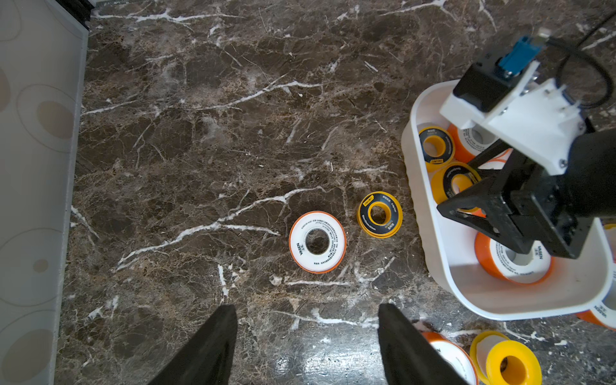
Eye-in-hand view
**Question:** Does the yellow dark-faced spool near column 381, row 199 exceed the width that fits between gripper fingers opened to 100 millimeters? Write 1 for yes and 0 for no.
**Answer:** 0

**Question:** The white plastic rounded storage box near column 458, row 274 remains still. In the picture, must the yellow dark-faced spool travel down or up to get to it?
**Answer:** down

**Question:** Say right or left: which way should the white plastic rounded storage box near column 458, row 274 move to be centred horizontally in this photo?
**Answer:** left

